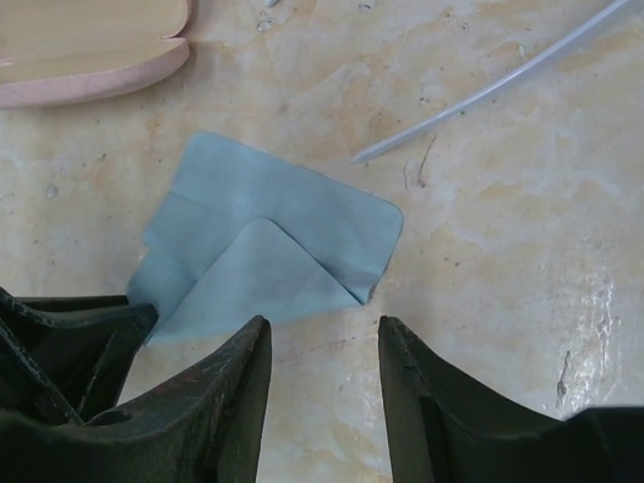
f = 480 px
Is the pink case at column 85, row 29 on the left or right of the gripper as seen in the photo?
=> left
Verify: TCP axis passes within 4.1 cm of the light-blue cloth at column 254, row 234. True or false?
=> false
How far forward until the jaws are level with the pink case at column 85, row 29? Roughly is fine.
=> 9 in
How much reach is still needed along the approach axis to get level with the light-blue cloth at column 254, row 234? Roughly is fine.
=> 4 in
